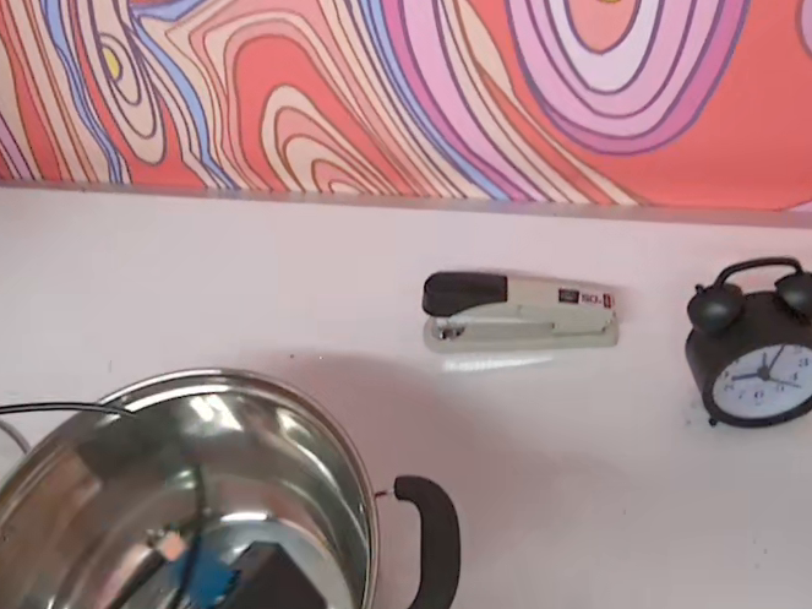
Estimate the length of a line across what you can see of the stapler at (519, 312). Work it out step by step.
Actual size ~ 14.5 cm
Edge pixels: (424, 312), (614, 312)
Size in the image = 614 - 424 = 190 px
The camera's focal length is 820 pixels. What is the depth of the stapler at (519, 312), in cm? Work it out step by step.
Depth = focal length * actual size / size in the image = 820 * 14.5 / 190 = 62.6 cm
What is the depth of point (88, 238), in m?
0.862
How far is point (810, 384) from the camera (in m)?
0.546
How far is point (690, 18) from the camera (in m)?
0.640
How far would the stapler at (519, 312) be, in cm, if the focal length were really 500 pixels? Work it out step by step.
Depth = focal length * actual size / size in the image = 500 * 14.5 / 190 = 38.2 cm
